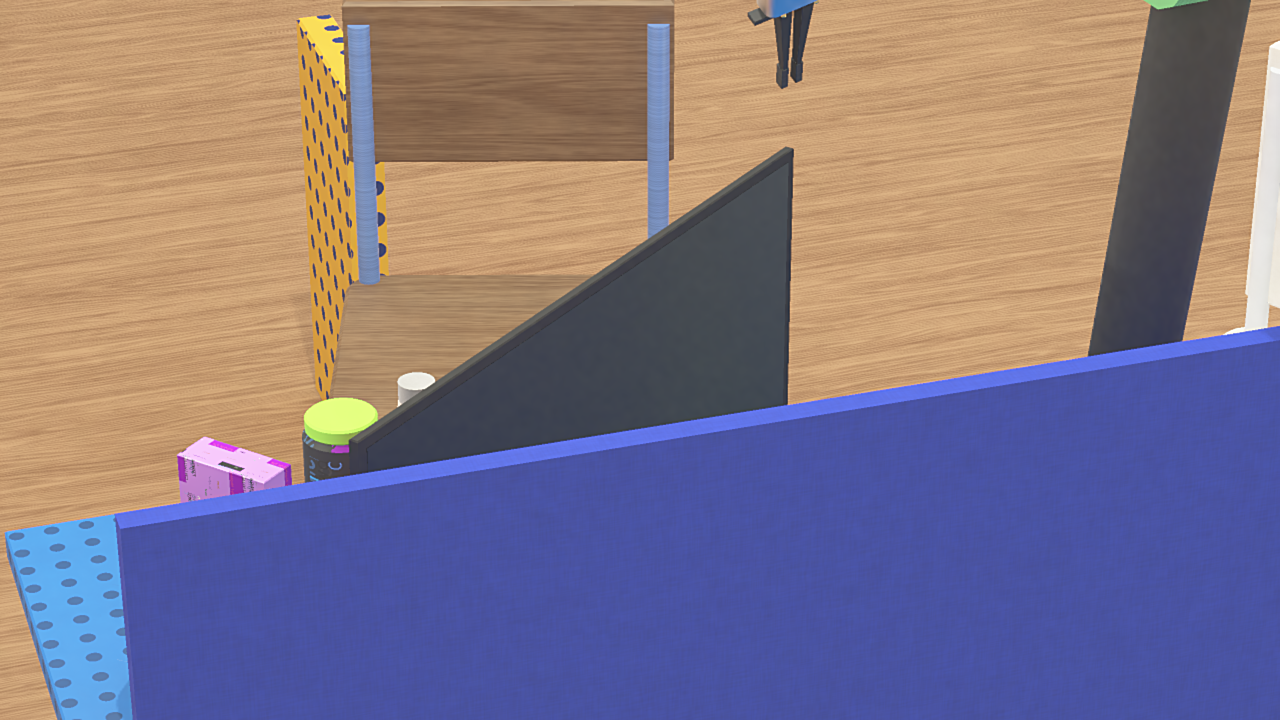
Question: What's the distance from my viewpoint to point [811, 305]? Use m.
Answer: 5.19

Question: Of point [1044, 377] and point [786, 259], which lies nearer to the camera?
Answer: point [1044, 377]

Question: Estimate how far from the lens point [385, 400] is. Use m.
Answer: 3.94

Question: Is point [359, 664] more in the foreground than point [307, 427]?
Answer: yes

Question: How far does point [691, 631] lie from the point of view of this shot? Use m.
Answer: 2.23

Question: Give me the direct distance from point [307, 427] to point [359, 664]. Use m.
Answer: 0.82

